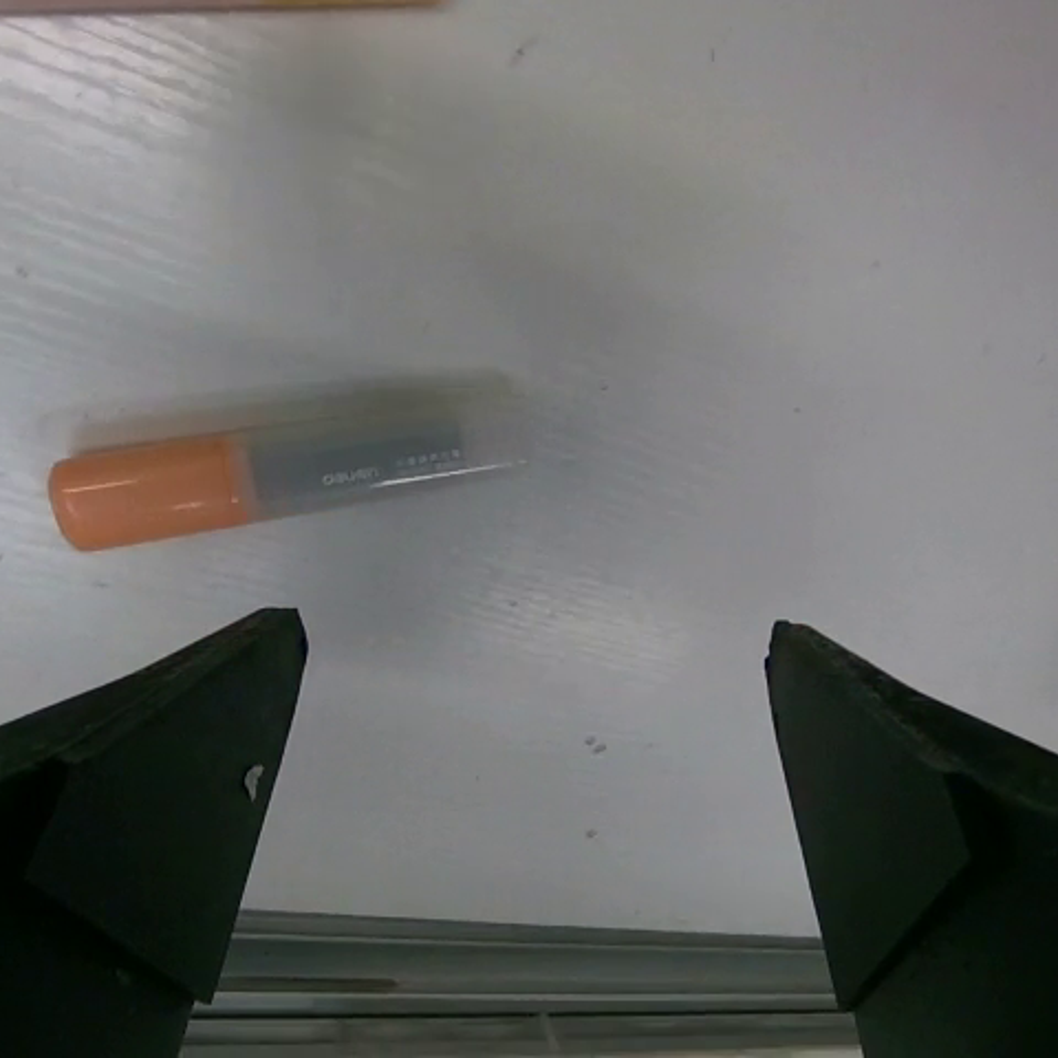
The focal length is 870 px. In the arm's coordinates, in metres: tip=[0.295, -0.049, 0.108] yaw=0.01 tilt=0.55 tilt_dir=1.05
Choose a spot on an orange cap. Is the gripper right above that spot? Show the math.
Orange cap: pixel (115, 497)
Going straight down, the gripper lands at: (442, 465)
Gap right in the image ≈ -0.078 m
Gap up in the image ≈ 0.003 m
Image right, in the arm's axes = (cos(yaw), sin(yaw)) = (cos(0.01), sin(0.01)) = (1.000, 0.010)
Image up, in the arm's axes = (-sin(yaw), cos(yaw)) = (-0.010, 1.000)
Move = gap right × image right + gap up × image up = -0.078 × (1.000, 0.010) + 0.003 × (-0.010, 1.000) = (-0.078, 0.002) m
Goal = tip + move = (0.295, -0.049) + (-0.078, 0.002) = (0.217, -0.047) m
Length of the move = √((-0.078)² + 0.002²) = 0.078 m
Lined up (within 0.02 m)? 0.078 ≥ 0.02, so no
